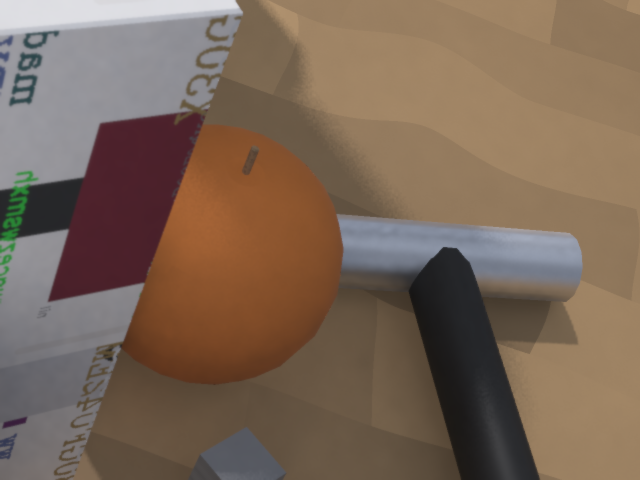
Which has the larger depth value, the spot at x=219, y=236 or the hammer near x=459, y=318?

hammer near x=459, y=318

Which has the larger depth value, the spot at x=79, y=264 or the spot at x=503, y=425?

spot at x=503, y=425

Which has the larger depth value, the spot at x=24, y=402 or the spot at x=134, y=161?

spot at x=24, y=402

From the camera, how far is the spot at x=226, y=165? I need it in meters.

0.427

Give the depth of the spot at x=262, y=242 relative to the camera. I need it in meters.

0.419

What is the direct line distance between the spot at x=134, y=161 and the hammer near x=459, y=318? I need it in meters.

0.201

